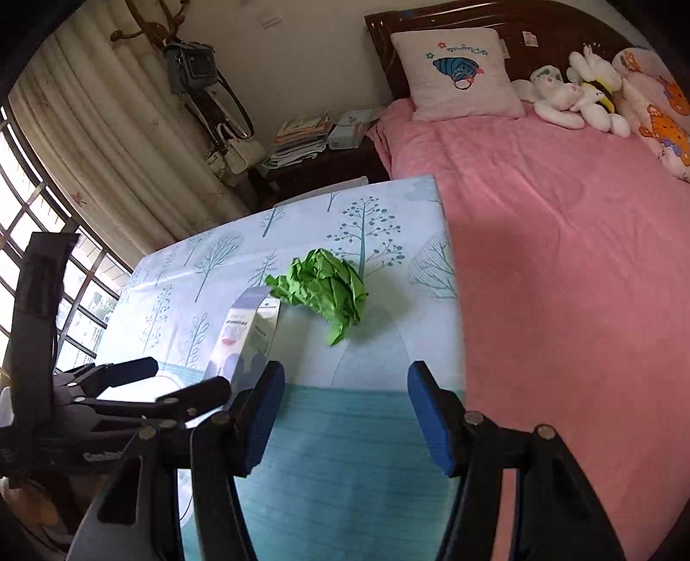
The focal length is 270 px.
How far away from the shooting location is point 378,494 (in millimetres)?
131

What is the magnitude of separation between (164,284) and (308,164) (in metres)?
0.66

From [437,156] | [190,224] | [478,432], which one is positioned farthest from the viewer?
[190,224]

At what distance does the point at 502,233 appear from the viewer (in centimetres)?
35.7

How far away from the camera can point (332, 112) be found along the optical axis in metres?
0.93

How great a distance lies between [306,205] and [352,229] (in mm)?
98

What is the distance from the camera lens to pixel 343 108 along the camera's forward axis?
94.2cm

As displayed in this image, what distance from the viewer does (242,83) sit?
0.83 meters

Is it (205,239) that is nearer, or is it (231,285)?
(231,285)

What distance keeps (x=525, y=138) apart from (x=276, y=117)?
101.9 cm

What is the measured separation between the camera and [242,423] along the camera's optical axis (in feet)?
0.24

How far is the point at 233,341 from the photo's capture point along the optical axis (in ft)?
0.63

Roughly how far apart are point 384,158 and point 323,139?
26.4 centimetres

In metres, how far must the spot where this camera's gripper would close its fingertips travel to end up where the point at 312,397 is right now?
0.07

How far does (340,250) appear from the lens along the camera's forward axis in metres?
0.26

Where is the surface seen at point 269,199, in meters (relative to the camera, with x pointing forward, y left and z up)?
(1.199, 0.374, 0.479)

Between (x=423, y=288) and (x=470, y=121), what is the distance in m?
0.69

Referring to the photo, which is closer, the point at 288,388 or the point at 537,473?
the point at 537,473

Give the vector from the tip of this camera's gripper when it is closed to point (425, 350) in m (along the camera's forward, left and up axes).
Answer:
(0.047, -0.055, -0.001)

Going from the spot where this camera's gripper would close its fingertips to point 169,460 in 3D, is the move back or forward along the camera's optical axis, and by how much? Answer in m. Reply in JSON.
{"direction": "back", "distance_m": 0.073}

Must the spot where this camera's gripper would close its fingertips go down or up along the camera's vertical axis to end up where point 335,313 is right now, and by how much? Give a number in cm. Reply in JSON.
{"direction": "up", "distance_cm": 2.5}

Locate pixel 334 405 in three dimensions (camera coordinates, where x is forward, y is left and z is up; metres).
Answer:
(0.176, 0.008, -0.077)

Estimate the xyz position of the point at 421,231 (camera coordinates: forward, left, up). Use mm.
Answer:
(238, -72, 62)

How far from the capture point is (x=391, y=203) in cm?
27.7

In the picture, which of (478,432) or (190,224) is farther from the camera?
(190,224)

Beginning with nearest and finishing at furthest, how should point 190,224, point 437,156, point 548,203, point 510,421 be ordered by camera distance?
point 510,421 < point 548,203 < point 437,156 < point 190,224

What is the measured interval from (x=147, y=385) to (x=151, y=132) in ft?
2.47
